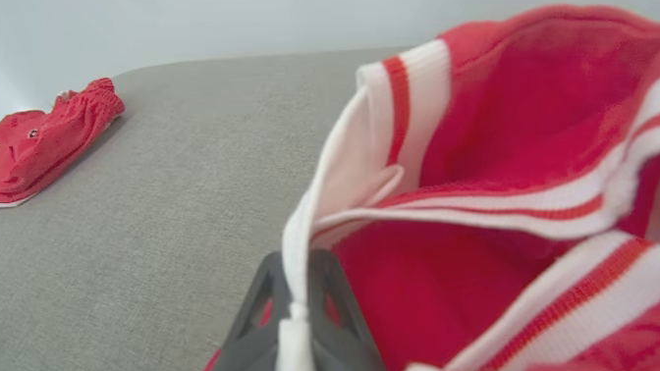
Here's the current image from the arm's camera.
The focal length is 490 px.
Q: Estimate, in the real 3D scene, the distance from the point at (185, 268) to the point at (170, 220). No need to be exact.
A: That's roughly 51 mm.
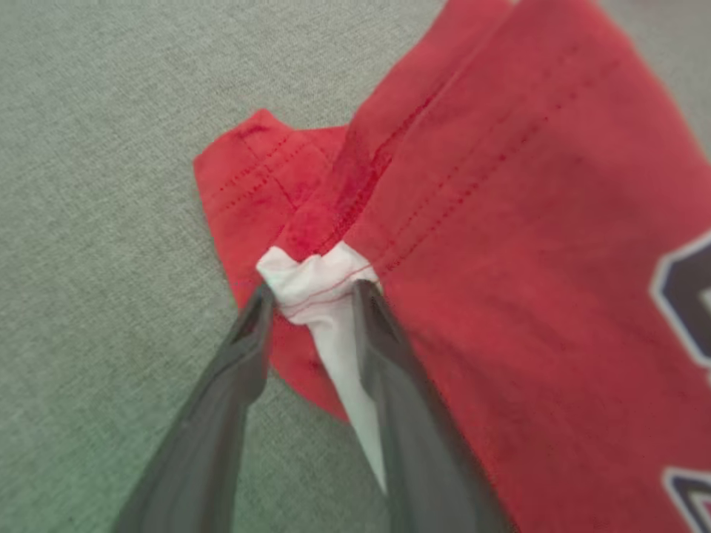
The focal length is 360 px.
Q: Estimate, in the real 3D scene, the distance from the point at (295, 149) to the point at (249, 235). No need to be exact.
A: That's roughly 38 mm.
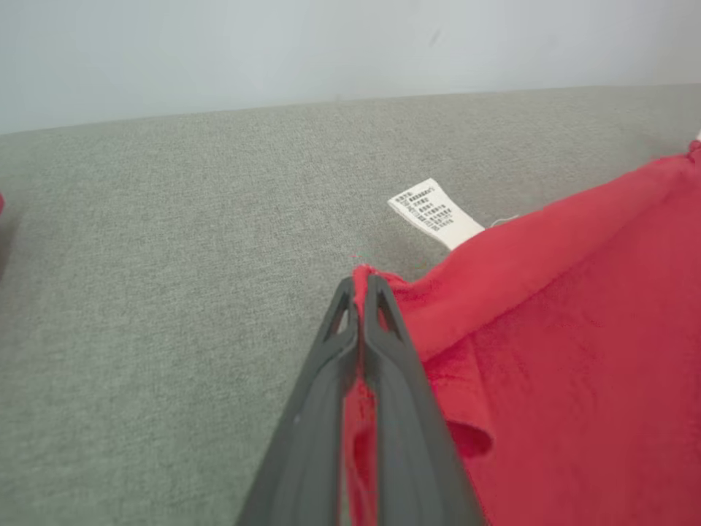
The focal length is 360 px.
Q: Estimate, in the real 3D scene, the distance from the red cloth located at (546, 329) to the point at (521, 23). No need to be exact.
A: That's roughly 463 mm.
